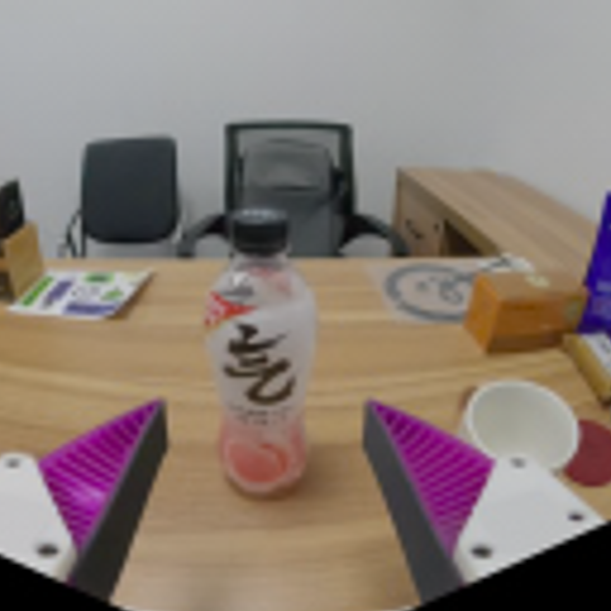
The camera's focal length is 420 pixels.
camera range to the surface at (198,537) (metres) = 0.26
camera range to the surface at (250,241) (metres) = 0.21
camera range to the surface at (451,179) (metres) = 1.26
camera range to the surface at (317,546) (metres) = 0.26
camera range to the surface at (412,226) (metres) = 1.26
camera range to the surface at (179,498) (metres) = 0.29
